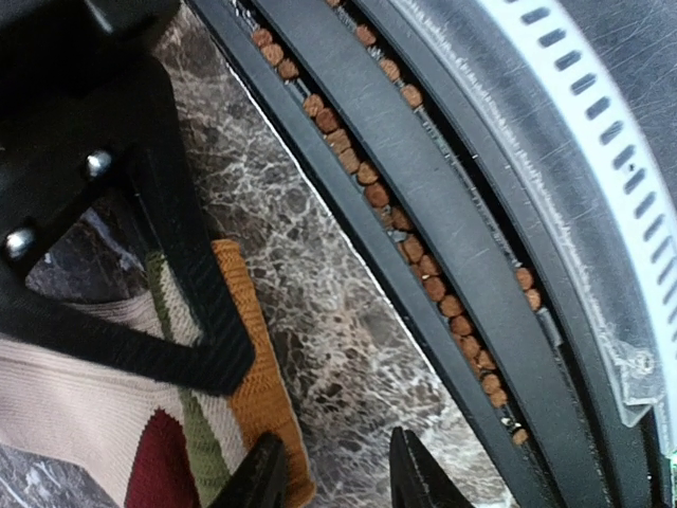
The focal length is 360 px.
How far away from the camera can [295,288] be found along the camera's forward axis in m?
0.11

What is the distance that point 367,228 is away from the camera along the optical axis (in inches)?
4.37

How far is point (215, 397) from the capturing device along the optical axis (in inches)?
3.39

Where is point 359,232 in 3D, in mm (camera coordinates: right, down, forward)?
(9, -7, 111)

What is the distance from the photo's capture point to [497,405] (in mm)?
117

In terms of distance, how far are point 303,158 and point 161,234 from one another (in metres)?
0.05

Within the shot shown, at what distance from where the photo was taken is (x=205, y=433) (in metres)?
0.08

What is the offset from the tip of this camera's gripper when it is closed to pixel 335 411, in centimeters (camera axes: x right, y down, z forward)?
(0.0, -0.2, 2.2)

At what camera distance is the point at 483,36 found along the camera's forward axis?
0.10 meters

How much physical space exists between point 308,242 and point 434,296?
0.149ft

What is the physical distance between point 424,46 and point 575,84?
0.201 feet

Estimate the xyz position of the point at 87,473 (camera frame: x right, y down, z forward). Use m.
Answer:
(-0.107, 0.096, 0.115)

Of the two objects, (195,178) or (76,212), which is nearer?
(76,212)

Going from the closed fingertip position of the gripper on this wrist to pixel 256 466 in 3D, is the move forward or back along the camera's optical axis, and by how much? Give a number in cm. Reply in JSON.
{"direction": "back", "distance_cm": 1.8}

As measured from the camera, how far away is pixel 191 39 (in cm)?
10.8

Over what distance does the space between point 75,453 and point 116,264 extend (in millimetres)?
86

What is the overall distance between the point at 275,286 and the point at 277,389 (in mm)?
32

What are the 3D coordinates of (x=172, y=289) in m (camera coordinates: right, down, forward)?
(-0.039, 0.008, 0.085)

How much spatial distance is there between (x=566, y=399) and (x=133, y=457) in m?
0.17

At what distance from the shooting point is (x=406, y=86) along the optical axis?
0.11m

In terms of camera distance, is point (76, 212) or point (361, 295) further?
point (361, 295)

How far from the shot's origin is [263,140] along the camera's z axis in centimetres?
11.0

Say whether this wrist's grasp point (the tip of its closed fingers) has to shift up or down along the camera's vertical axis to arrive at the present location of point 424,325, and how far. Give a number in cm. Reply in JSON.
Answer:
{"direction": "up", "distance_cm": 3.2}

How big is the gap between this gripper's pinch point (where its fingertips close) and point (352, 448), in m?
0.03

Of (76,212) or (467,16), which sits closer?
(76,212)
